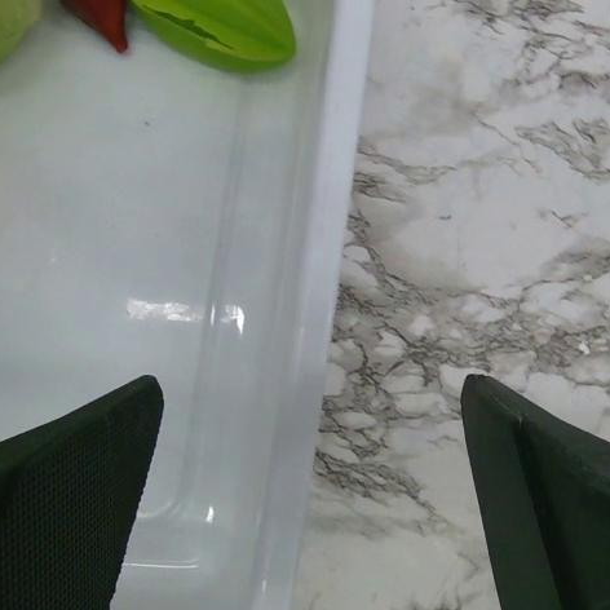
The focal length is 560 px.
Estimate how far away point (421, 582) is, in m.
0.351
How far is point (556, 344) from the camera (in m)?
0.368
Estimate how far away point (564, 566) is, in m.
0.086
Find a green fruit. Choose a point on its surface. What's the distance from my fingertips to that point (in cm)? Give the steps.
Where the fingertips would meet: pixel (311, 387), depth: about 14.9 cm
Green fruit: pixel (231, 32), depth: about 31.5 cm
Ahead = object depth - fingertip depth = 31.5 - 14.9 = 16.6 cm
Right of the fingertips: about -5.3 cm
Down from the fingertips: about -17.9 cm
Straight-line distance = sqrt(ahead^2 + right^2 + down^2) = sqrt(16.6^2 + (-5.3)^2 + (-17.9)^2) = 25.0 cm
